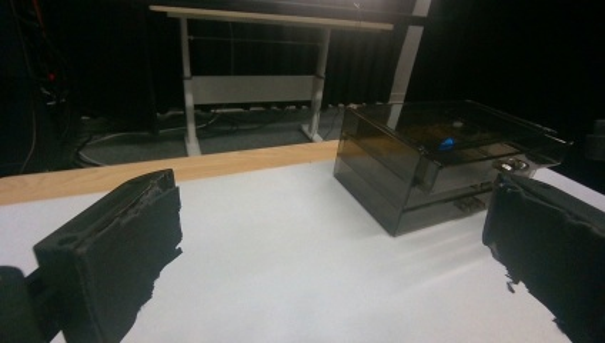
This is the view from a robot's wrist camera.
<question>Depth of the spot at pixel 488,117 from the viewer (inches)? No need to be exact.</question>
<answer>I'd estimate 16 inches.</answer>
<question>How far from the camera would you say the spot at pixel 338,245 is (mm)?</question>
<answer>Roughly 318 millimetres from the viewpoint.</answer>
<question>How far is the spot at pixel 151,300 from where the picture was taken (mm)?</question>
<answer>That's 241 millimetres.</answer>
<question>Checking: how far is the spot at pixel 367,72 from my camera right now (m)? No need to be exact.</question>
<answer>About 2.51 metres from the camera.</answer>
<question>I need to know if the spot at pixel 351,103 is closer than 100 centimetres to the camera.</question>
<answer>No.</answer>
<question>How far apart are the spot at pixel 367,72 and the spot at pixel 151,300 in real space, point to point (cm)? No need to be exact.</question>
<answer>They're about 253 centimetres apart.</answer>
